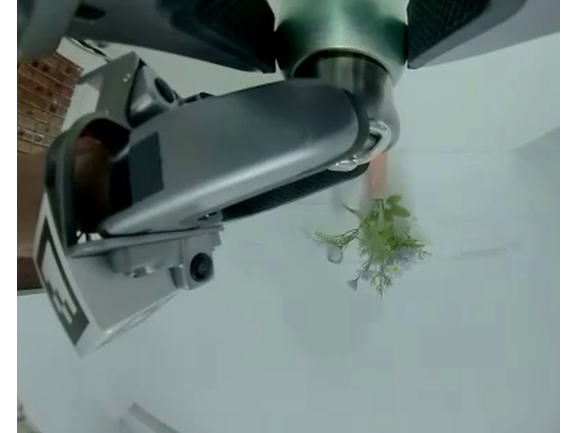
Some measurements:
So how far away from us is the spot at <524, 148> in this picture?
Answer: approx. 33.1 cm
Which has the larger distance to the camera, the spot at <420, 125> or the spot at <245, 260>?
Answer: the spot at <245, 260>
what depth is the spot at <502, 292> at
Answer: approx. 38.2 cm
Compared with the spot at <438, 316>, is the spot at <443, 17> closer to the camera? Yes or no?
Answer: yes
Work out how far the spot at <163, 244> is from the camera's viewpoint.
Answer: approx. 10.4 cm
